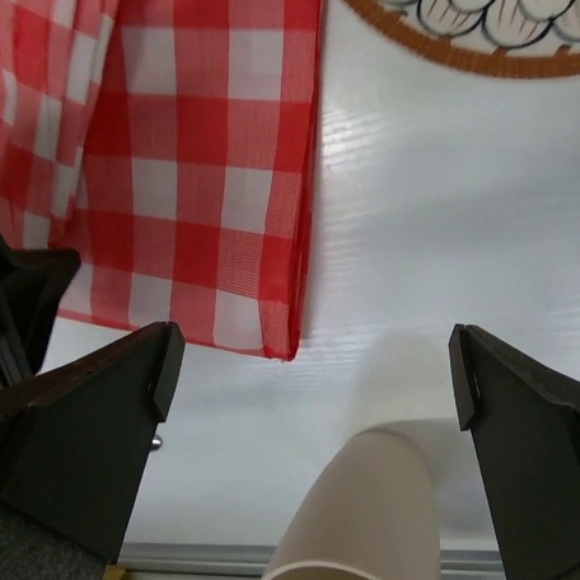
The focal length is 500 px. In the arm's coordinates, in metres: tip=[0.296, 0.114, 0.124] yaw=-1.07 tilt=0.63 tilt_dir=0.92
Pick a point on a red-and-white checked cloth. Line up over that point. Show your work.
Red-and-white checked cloth: at (145, 140)
Where the gripper would land: (386, 246)
Gap right in the image ≈ -0.129 m
Gap up in the image ≈ 0.050 m
Image right, in the arm's axes = (cos(yaw), sin(yaw)) = (cos(-1.07), sin(-1.07)) = (0.480, -0.877)
Image up, in the arm's axes = (-sin(yaw), cos(yaw)) = (0.877, 0.480)
Move = gap right × image right + gap up × image up = -0.129 × (0.480, -0.877) + 0.050 × (0.877, 0.480) = (-0.018, 0.137) m
Goal = tip + move = (0.296, 0.114) + (-0.018, 0.137) = (0.278, 0.251) m
Length of the move = √((-0.018)² + 0.137²) = 0.138 m
Lined up already (within 0.02 m)? 0.138 ≥ 0.02, so no
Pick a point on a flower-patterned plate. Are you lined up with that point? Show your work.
Flower-patterned plate: at (509, 23)
Where the gripper would land: (386, 246)
Gap right in the image ≈ 0.049 m
Gap up in the image ≈ 0.098 m
Image right, in the arm's axes = (cos(yaw), sin(yaw)) = (cos(-1.07), sin(-1.07)) = (0.480, -0.877)
Image up, in the arm's axes = (-sin(yaw), cos(yaw)) = (0.877, 0.480)
Move = gap right × image right + gap up × image up = 0.049 × (0.480, -0.877) + 0.098 × (0.877, 0.480) = (0.109, 0.004) m
Goal = tip + move = (0.296, 0.114) + (0.109, 0.004) = (0.405, 0.118) m
Length of the move = √(0.109² + 0.004²) = 0.109 m
Lined up (within 0.02 m)? 0.109 ≥ 0.02, so no
